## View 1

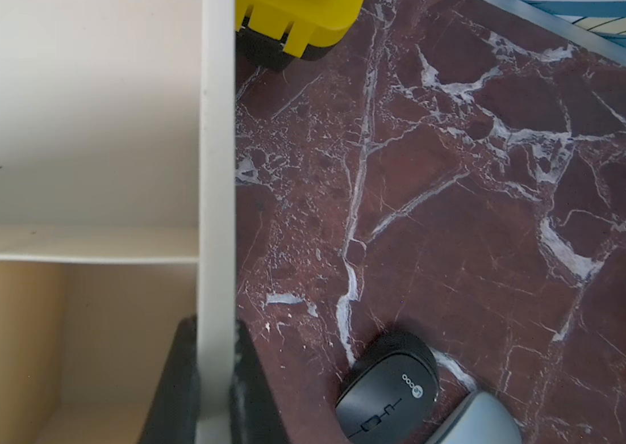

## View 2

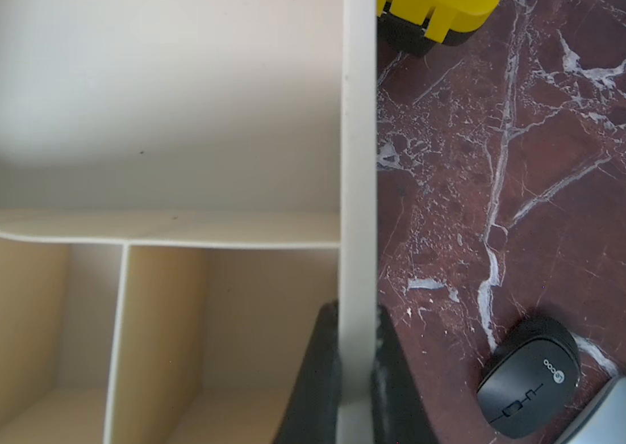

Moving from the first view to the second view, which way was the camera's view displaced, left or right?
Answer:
left
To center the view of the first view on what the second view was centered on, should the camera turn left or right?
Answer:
left
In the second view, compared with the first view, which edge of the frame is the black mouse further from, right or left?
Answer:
left
